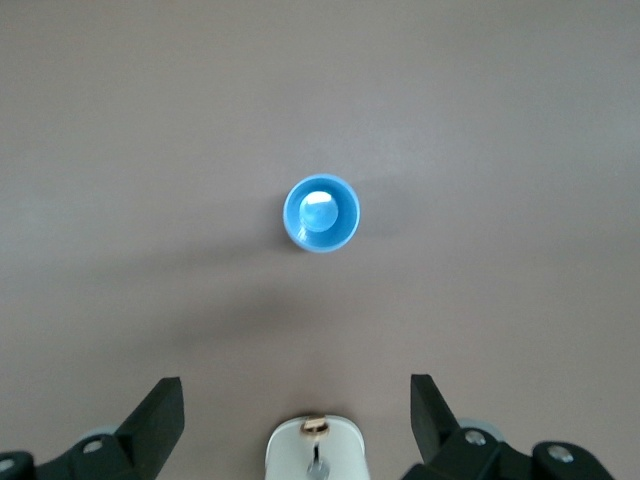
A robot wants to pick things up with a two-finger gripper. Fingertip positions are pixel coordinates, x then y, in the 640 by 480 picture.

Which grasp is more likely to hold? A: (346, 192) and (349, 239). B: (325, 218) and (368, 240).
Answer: B

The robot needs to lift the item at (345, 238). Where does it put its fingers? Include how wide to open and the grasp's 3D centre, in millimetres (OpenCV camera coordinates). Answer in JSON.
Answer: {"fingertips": [[296, 177], [362, 214]], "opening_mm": 90, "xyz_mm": [8, -54, 461]}

